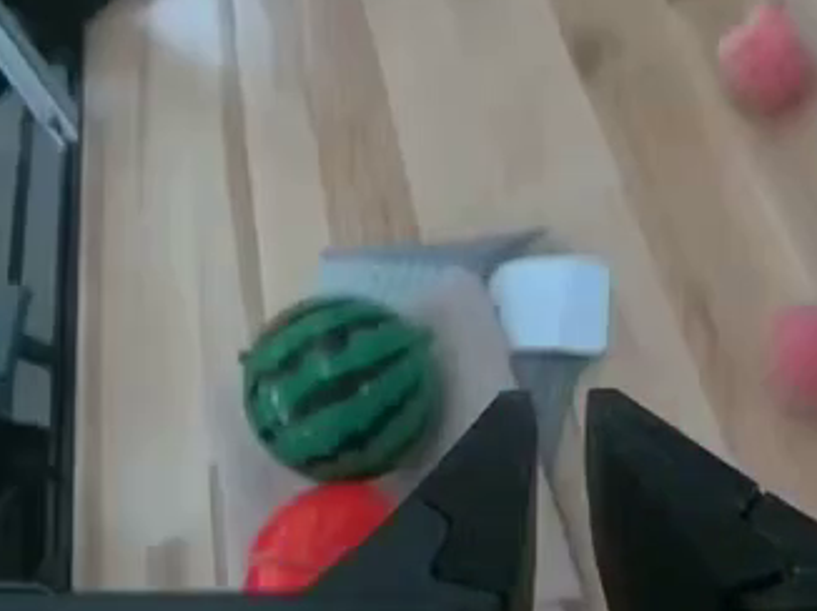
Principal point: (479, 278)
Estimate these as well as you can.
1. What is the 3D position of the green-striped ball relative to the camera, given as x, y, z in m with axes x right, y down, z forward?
(-0.041, 0.027, 0.239)
